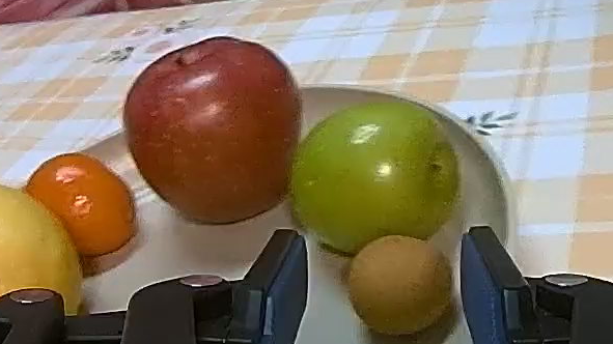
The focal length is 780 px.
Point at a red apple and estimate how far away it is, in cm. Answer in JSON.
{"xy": [211, 142], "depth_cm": 22.8}
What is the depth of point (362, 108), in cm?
21.9
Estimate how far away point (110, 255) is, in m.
0.254
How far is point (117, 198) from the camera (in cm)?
25.3
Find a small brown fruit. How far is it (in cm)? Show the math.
Location: (398, 282)
Endpoints: (398, 235), (398, 338)
Size in the image = 338 − 235 = 103 px
True size ≈ 2.6 cm
Distance from the camera = focal length × true size / size in the image = 780 × 2.6 / 103 = 19.7 cm
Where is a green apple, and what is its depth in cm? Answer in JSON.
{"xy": [374, 191], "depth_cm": 20.5}
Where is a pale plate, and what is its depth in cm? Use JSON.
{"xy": [490, 169], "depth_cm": 21.2}
